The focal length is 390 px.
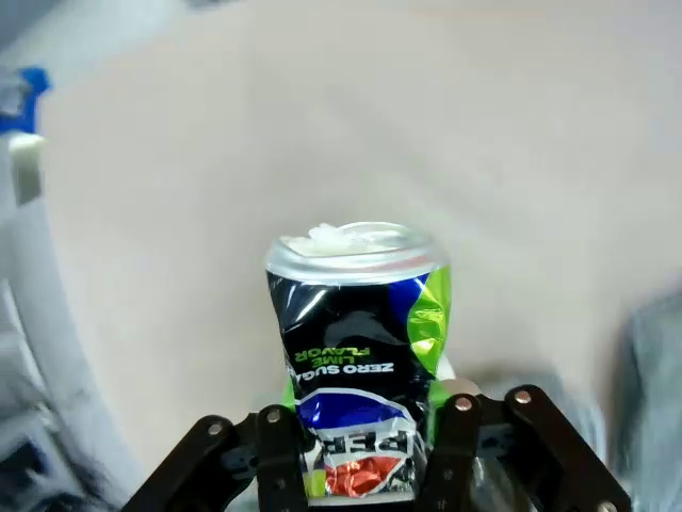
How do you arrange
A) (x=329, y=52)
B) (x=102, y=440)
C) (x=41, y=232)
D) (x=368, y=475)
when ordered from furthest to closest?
(x=102, y=440) > (x=41, y=232) > (x=329, y=52) > (x=368, y=475)

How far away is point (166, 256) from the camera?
286mm

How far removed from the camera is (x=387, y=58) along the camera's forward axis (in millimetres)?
259

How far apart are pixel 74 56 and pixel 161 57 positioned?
10.9 cm

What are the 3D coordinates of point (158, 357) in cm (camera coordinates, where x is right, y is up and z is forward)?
(-15.9, -8.2, 29.9)

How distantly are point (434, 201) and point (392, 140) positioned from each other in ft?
0.175

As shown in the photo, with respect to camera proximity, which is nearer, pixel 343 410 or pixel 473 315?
pixel 343 410

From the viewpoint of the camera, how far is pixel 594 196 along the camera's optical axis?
267mm

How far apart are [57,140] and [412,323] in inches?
14.03

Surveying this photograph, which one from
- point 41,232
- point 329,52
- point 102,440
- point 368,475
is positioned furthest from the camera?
point 102,440

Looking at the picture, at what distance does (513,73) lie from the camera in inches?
10.08

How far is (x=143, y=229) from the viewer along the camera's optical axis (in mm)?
283

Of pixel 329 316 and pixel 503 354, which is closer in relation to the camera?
pixel 329 316

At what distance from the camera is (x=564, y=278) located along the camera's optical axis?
0.277 metres

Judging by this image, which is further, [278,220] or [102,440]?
[102,440]

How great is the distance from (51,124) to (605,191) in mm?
499

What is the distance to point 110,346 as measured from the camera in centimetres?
29.9

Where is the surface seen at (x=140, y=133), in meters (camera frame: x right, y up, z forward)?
(-0.165, 0.104, 0.273)

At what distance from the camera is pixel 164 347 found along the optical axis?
29.7 cm

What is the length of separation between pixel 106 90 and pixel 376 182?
248mm

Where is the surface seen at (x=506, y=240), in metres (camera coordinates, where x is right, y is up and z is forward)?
(0.124, 0.016, 0.275)

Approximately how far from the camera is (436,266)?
0.105 metres

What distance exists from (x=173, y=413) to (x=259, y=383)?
93 millimetres
